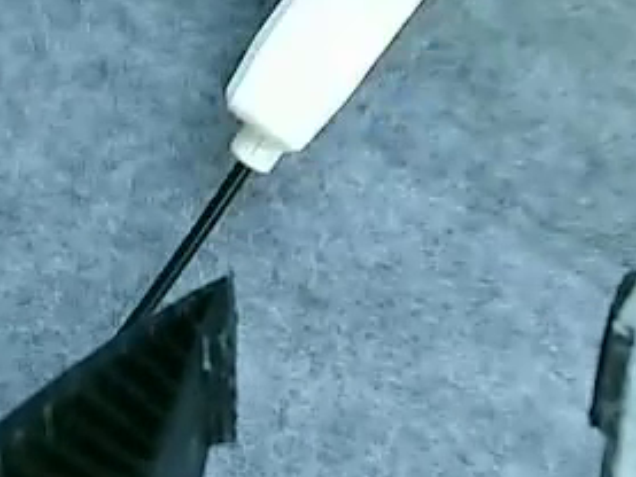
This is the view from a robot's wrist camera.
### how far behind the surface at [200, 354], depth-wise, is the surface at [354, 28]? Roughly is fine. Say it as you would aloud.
Seven centimetres.

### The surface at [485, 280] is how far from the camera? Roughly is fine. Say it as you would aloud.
Twenty-three centimetres.

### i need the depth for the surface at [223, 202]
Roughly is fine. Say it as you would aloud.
Twenty-two centimetres.

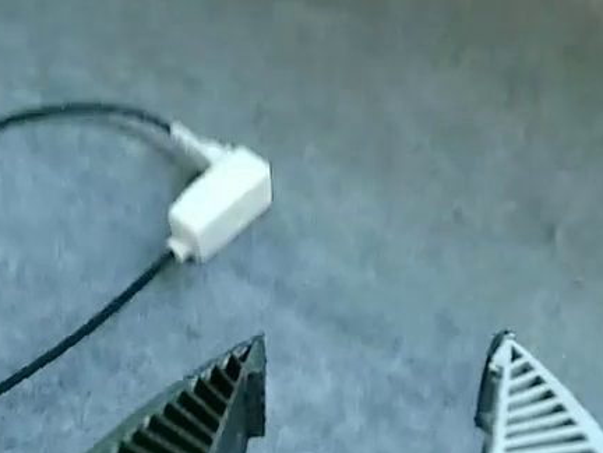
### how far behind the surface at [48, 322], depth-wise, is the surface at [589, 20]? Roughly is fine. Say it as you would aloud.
Fourteen centimetres.

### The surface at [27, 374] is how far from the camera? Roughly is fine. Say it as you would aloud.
Twenty-five centimetres.

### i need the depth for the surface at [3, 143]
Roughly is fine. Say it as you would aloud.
Thirty-three centimetres.

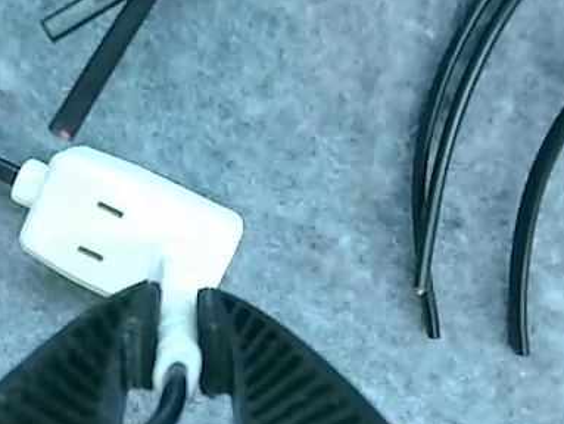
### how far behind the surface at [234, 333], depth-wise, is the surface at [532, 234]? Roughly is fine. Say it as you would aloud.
Five centimetres.

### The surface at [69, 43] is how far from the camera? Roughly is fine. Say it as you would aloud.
Sixteen centimetres.

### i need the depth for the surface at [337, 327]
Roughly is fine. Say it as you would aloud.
Eighteen centimetres.

